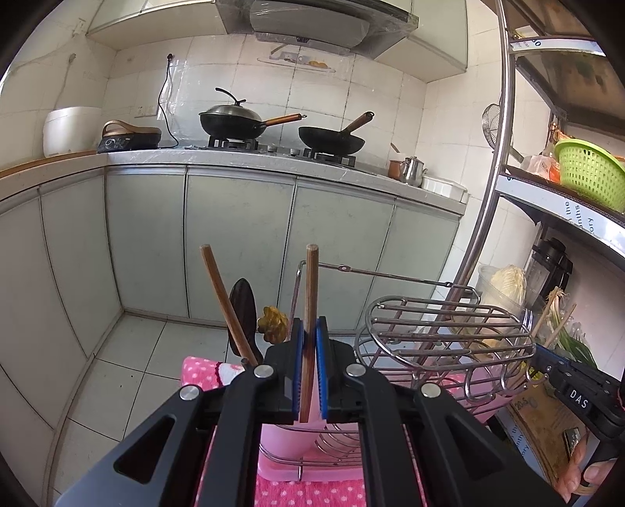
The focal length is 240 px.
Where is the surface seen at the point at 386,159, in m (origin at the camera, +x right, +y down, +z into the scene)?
(0.468, -0.647, 1.335)

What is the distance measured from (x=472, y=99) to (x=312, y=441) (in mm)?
1411

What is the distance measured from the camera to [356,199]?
2.807ft

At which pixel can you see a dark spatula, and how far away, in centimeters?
(243, 312), 13.1 centimeters

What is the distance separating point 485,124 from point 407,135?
1029 mm

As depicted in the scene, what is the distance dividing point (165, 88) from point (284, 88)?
0.720 metres

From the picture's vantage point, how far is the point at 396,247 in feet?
3.184

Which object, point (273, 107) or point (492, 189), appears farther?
point (273, 107)

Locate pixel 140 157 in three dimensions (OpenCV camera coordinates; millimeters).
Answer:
(-607, -382, 639)

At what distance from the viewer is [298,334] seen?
4.11 inches

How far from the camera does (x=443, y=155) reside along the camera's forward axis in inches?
42.06

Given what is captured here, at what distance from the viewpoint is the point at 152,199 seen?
2.379 feet

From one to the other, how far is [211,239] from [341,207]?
49.4 centimetres

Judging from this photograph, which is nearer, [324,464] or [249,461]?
[249,461]

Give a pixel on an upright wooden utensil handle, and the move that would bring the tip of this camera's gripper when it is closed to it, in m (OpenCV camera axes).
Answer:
(311, 289), offset (0.001, -0.023, -0.019)

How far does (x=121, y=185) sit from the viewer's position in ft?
2.200

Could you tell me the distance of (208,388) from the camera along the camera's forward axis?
28.4cm

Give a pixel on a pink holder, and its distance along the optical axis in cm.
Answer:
[287,441], 15.7 cm

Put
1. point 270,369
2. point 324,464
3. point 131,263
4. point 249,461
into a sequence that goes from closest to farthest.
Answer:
point 249,461, point 270,369, point 324,464, point 131,263

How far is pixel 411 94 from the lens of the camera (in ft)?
3.782
